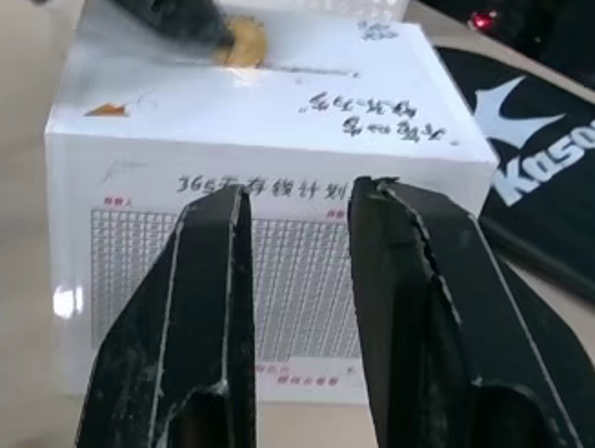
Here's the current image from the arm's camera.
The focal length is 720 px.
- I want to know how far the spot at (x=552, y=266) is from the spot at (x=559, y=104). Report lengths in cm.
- About 18.7 cm, straight-line.
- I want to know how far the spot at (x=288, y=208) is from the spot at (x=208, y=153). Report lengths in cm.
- About 3.9 cm, straight-line.
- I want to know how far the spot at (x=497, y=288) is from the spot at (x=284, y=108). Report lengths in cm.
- About 21.6 cm, straight-line.
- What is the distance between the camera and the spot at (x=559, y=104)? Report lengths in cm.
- Roughly 56.5 cm from the viewpoint.
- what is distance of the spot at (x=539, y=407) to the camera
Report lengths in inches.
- About 2.5 in from the camera.
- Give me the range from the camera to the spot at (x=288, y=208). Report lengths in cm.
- 27.8 cm or so.
